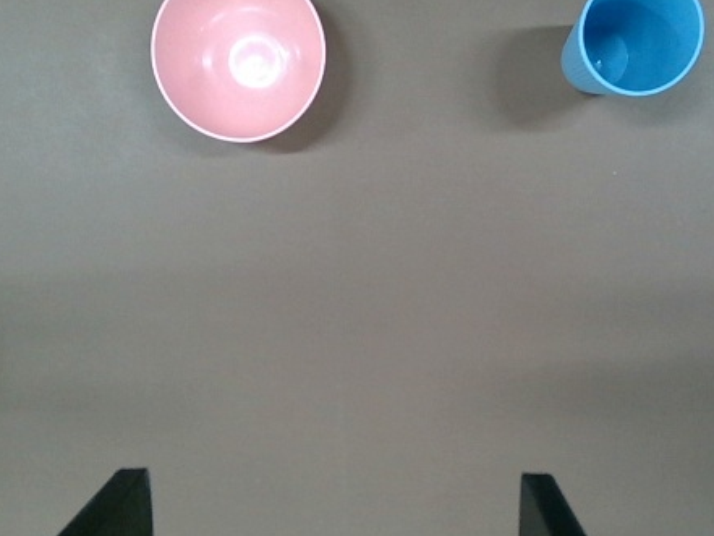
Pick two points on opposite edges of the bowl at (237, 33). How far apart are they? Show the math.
Actual span ~ 13.5 cm
Edges: (151, 51), (324, 51)
Apparent span = 324 - 151 = 173 px
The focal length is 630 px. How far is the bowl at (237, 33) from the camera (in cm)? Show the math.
Depth = focal length * actual span / apparent span = 630 * 13.5 / 173 = 49.2 cm
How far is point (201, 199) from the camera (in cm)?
55.2
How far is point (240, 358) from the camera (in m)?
0.57
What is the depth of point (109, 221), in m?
0.56
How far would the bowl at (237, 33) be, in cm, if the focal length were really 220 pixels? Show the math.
Depth = focal length * actual span / apparent span = 220 * 13.5 / 173 = 17.2 cm
